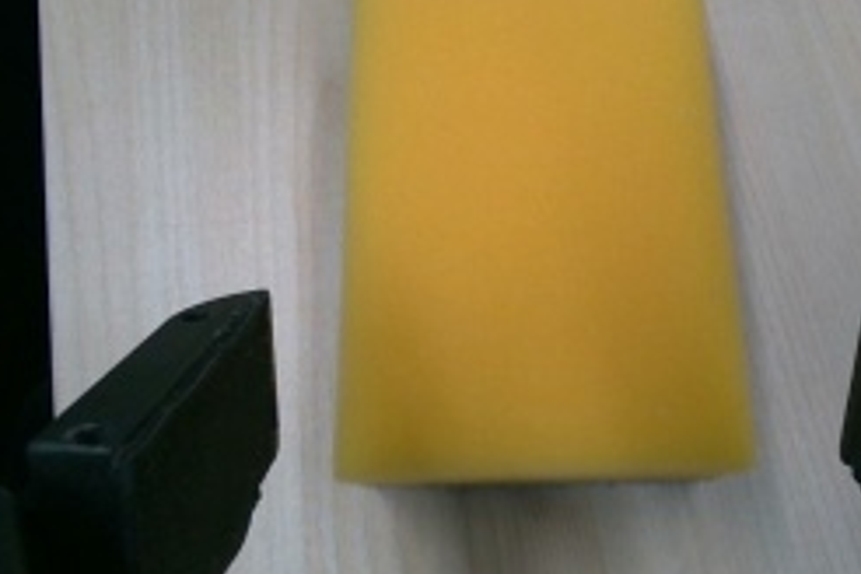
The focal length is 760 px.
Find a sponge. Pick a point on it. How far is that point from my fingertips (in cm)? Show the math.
Where the fingertips would meet: pixel (545, 320), depth ≈ 11.2 cm
Sponge: pixel (540, 201), depth ≈ 13.6 cm
Ahead = object depth - fingertip depth = 13.6 - 11.2 = 2.4 cm
Right of the fingertips ≈ 0.1 cm
Down from the fingertips ≈ -2.0 cm
Distance = sqrt(ahead^2 + right^2 + down^2) = sqrt(2.4^2 + 0.1^2 + (-2.0)^2) = 3.1 cm
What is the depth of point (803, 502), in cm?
15.3
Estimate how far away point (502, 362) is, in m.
0.13
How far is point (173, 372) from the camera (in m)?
0.07
